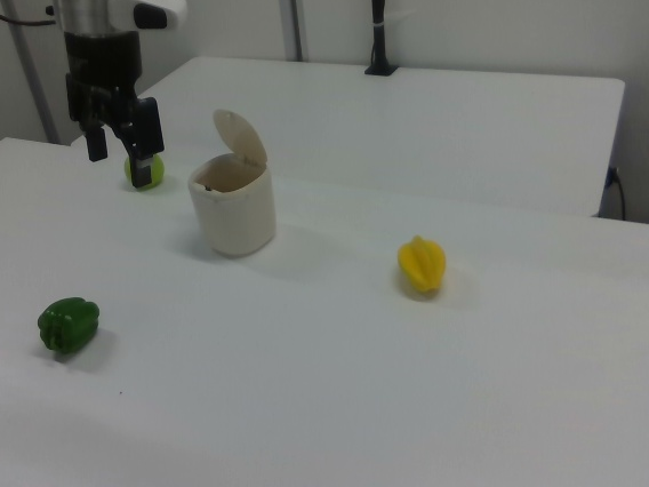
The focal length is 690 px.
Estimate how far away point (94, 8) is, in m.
0.666
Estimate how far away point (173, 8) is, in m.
0.679
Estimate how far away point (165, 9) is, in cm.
67.7
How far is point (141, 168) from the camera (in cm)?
74.7
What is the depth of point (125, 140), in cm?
73.8
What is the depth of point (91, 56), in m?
0.696
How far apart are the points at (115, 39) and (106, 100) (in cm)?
6.5
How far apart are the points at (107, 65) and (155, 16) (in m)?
0.072
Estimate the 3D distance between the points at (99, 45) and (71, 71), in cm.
5.3
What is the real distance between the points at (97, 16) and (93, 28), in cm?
1.2
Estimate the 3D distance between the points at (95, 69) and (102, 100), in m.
0.051
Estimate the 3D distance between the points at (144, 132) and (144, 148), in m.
0.017
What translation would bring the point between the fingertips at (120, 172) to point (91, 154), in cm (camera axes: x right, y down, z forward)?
-3.7, -2.1, 1.6
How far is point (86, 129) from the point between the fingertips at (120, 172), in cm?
6.2
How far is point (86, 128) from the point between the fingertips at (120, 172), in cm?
6.3
